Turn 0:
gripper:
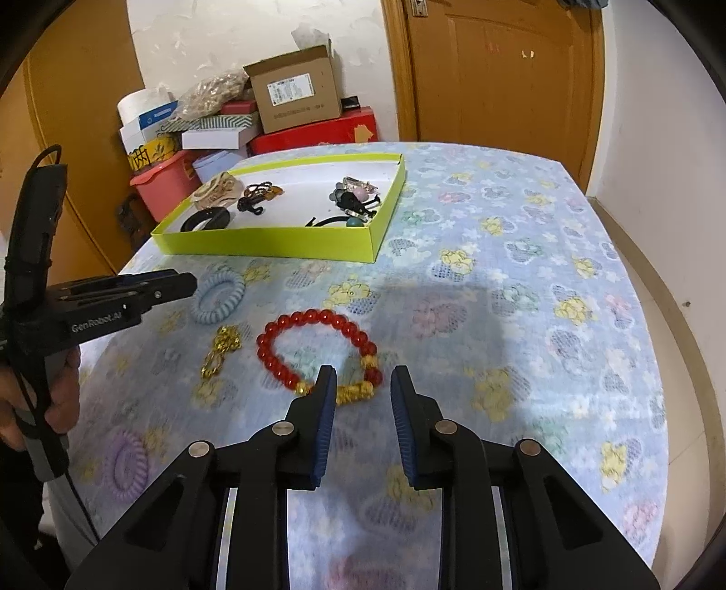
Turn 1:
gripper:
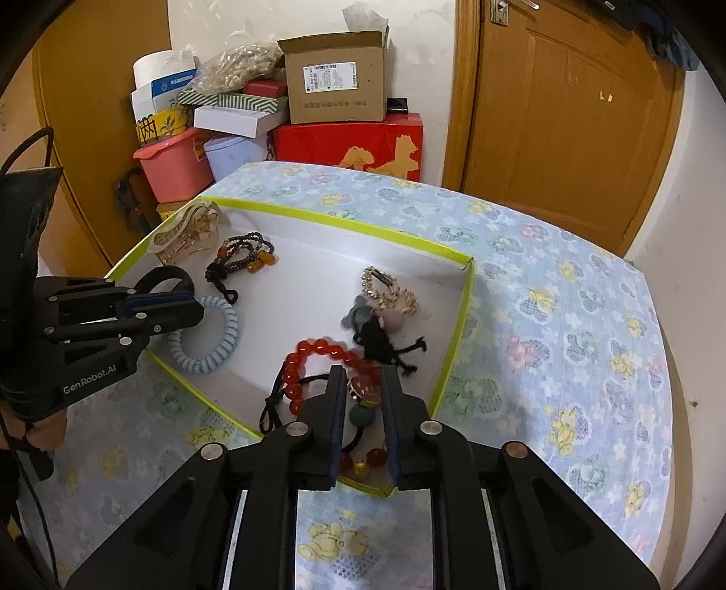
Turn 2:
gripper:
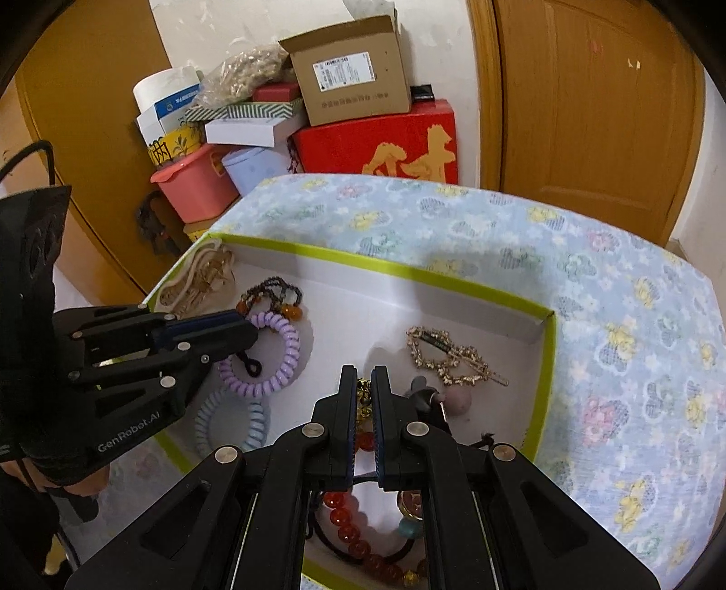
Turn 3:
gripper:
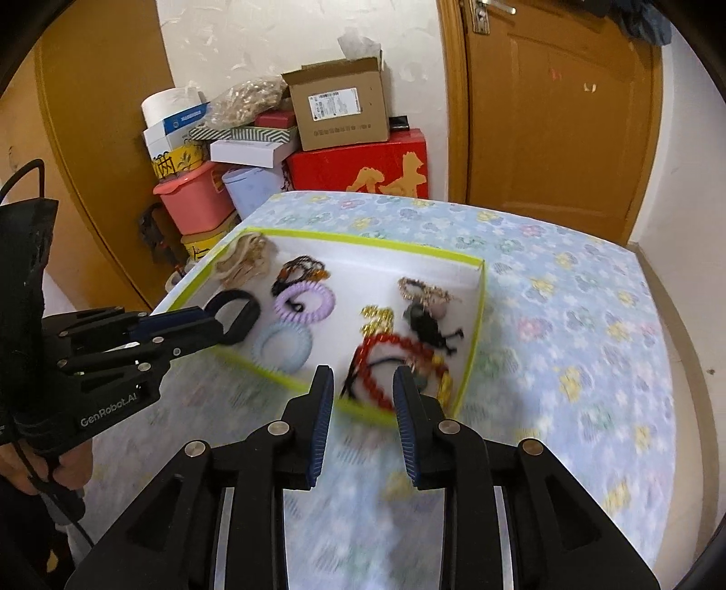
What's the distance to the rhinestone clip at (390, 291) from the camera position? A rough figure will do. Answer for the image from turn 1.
The camera is 19 centimetres from the rhinestone clip at (390, 291).
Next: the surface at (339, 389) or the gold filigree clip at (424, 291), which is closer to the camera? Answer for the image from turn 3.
the surface at (339, 389)
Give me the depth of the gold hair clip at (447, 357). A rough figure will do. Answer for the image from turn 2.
The gold hair clip at (447, 357) sits about 14 centimetres away.
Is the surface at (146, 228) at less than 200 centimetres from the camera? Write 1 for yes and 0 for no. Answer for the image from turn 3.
1
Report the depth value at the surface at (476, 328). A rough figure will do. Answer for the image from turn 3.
The camera is 19 centimetres from the surface at (476, 328).
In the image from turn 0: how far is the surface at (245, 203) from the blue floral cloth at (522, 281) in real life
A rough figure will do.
Best guess: 29 centimetres.
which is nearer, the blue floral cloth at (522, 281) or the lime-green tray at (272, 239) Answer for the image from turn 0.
It's the blue floral cloth.
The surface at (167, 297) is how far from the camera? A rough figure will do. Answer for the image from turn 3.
Approximately 31 centimetres.
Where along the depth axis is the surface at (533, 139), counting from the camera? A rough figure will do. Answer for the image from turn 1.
Approximately 61 centimetres.
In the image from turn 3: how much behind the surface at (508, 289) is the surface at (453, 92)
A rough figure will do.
That's about 39 centimetres.
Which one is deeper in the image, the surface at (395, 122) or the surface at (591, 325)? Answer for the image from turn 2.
I'd go with the surface at (395, 122).
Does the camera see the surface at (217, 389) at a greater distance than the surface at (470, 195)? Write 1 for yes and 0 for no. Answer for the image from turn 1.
0
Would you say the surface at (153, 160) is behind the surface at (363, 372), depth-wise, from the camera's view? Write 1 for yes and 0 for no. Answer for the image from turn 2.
1
